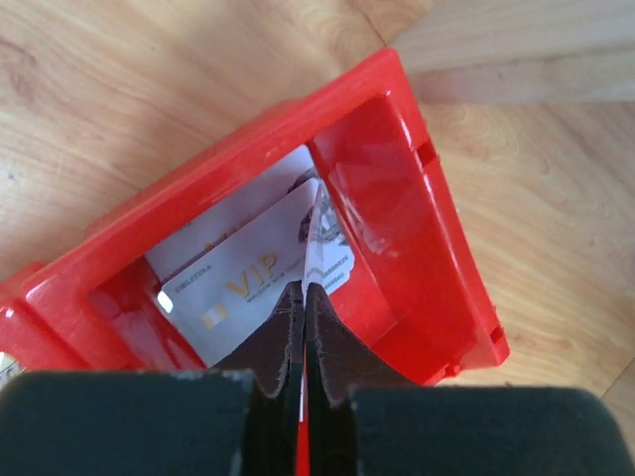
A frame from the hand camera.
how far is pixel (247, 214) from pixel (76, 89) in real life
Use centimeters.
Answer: My estimate is 8.2 centimetres.
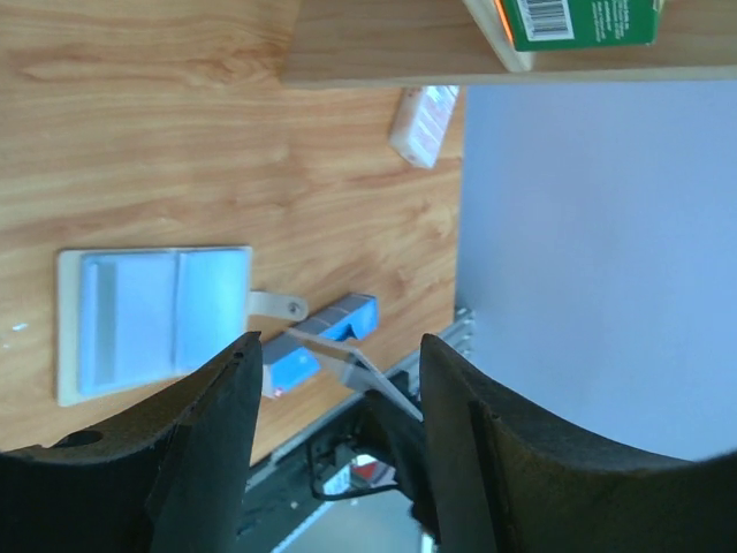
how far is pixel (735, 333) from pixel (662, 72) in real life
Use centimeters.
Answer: My estimate is 50.1 centimetres.
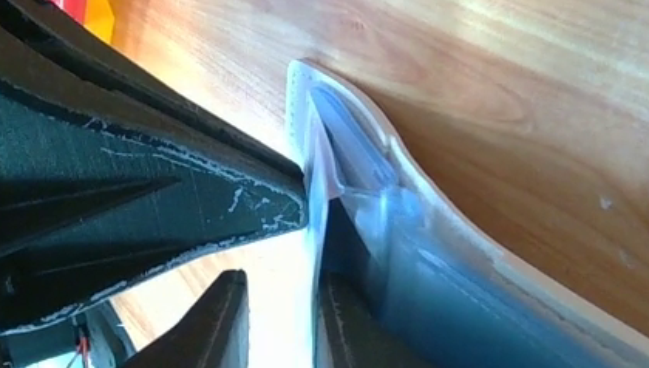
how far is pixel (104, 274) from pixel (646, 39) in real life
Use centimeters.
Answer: My estimate is 12.3 centimetres.
